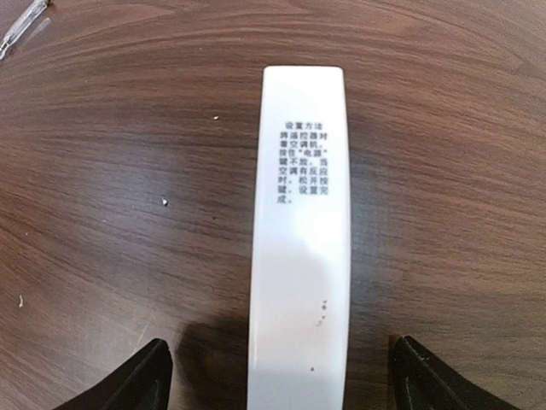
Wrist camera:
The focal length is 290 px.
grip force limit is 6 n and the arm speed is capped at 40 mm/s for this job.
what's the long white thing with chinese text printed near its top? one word remote
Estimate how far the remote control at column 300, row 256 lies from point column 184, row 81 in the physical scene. About 10.2cm
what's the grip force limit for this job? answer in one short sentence the grip force limit is 6 n.
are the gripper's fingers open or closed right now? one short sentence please the gripper is open, with a wide gap between its two black fingers.
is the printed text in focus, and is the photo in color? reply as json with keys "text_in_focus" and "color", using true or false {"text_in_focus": true, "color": true}
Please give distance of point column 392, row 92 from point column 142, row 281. About 13.7cm
